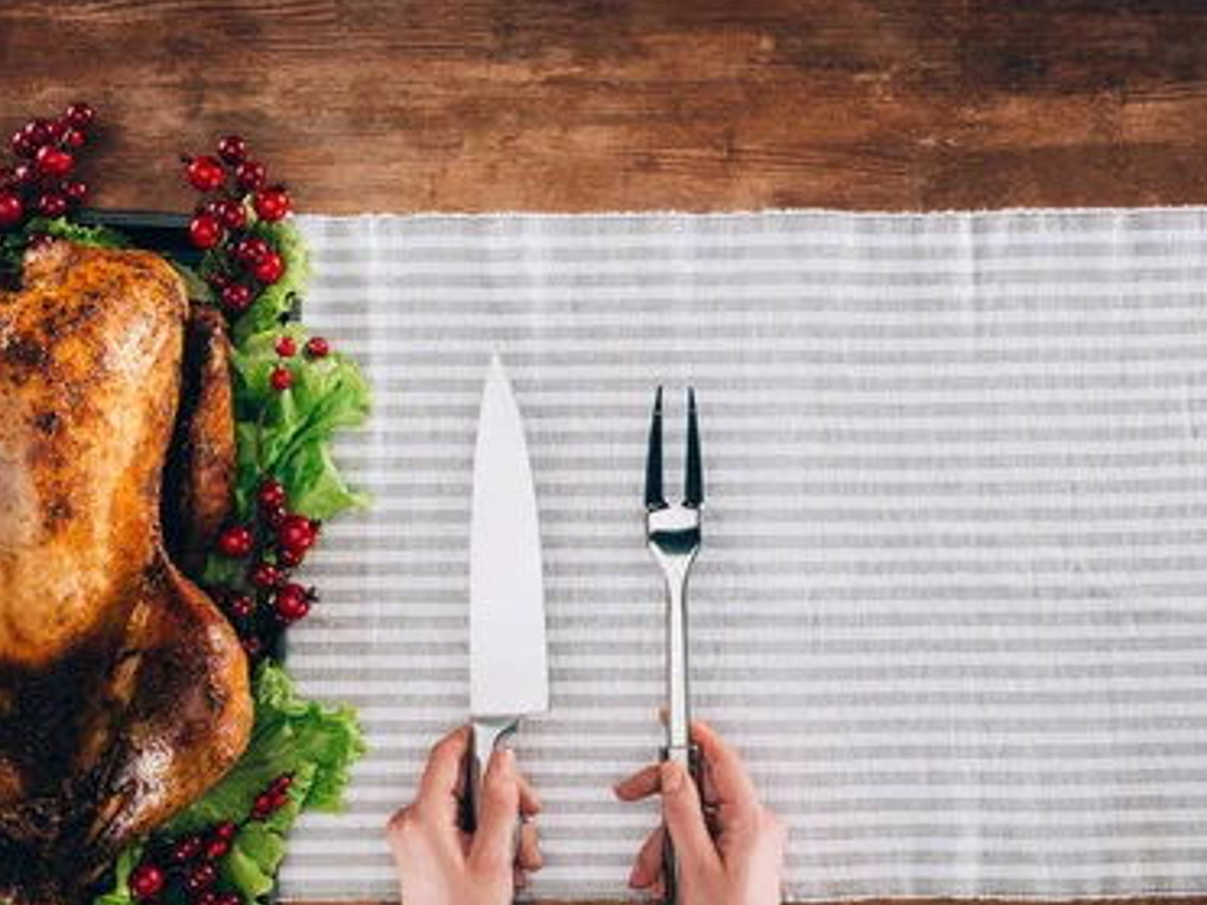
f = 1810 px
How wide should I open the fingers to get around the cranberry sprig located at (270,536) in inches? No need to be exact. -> Around 2 inches.
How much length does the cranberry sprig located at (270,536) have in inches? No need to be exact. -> Around 7 inches.
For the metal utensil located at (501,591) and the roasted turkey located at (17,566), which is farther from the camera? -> The metal utensil.
